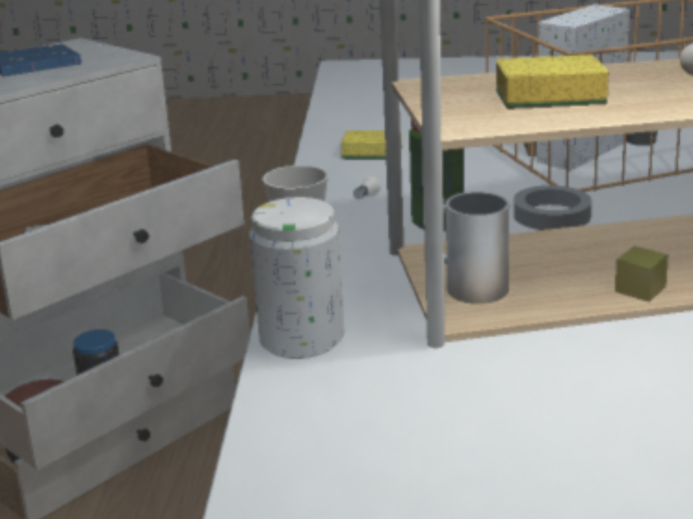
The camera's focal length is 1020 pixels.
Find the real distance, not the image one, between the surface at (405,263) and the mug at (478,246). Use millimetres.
153 mm.
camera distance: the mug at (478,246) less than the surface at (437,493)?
No.
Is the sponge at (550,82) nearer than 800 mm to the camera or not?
No.
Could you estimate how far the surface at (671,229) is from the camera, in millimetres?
1279 mm.
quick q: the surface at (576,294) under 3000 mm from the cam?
Yes.
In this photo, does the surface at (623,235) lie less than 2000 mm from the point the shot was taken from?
Yes.
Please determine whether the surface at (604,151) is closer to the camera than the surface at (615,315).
No.
